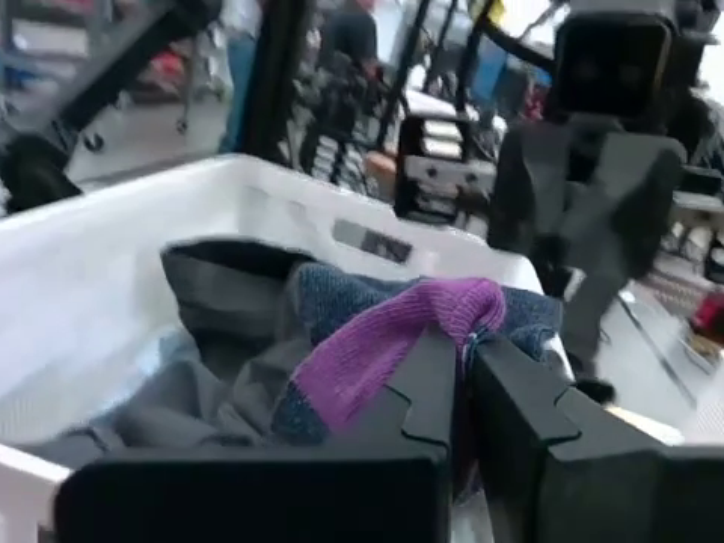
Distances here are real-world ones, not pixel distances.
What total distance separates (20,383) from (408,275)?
284 millimetres

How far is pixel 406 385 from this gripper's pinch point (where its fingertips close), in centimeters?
3.6

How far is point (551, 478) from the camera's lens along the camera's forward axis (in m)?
0.056

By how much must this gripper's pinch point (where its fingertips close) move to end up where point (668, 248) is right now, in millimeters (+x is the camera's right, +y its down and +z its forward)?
(116, -29, 98)

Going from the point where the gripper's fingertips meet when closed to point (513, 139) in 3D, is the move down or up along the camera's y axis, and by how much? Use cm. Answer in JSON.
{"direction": "up", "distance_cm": 7.6}

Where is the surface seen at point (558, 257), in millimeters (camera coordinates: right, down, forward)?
(68, -5, 162)

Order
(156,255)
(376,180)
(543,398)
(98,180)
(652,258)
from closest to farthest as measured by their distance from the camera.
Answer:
(543,398)
(652,258)
(156,255)
(376,180)
(98,180)

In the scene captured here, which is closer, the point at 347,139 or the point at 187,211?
the point at 187,211

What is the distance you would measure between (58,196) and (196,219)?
0.771ft

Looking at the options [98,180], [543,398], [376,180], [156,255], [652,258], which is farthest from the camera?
[98,180]

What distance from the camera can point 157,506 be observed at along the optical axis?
3.5cm

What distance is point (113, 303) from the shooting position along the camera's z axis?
333 millimetres

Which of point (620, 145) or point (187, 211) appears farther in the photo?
point (187, 211)

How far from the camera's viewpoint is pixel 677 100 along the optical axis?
200mm

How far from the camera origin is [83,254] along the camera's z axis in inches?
11.90

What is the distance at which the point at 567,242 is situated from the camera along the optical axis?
161 millimetres

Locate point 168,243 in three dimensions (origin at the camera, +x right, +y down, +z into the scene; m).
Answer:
(-0.140, -0.020, 0.372)

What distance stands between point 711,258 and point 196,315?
12.10 inches

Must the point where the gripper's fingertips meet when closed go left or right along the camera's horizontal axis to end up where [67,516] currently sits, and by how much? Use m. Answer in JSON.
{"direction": "left", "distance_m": 0.042}

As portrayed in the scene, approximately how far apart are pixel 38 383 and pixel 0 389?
22 mm

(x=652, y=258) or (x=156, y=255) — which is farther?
(x=156, y=255)

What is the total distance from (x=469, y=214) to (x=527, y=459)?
19.3cm

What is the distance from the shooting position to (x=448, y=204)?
0.807 ft

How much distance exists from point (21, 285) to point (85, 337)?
0.189ft

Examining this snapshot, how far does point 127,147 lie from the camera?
3174 millimetres

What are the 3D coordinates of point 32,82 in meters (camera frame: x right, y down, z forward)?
(-2.120, -1.226, 3.364)

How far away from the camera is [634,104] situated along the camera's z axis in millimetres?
205
